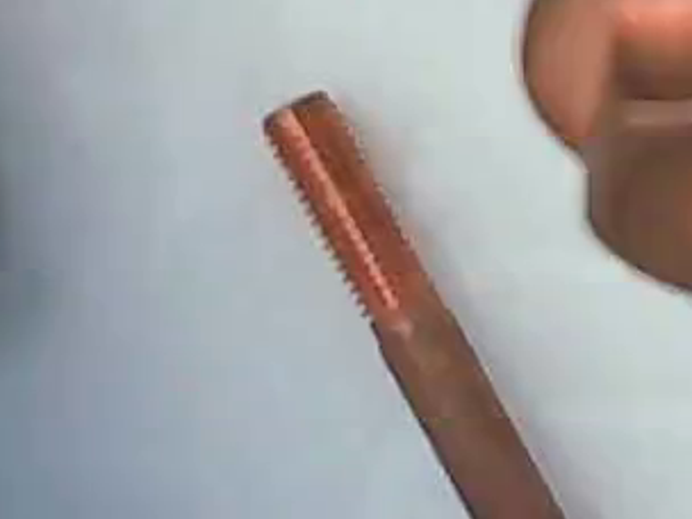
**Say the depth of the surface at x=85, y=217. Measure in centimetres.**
25.4

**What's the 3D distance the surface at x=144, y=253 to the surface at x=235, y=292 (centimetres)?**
2.3

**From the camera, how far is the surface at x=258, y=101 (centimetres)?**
25.1

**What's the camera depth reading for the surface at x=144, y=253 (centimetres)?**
25.2

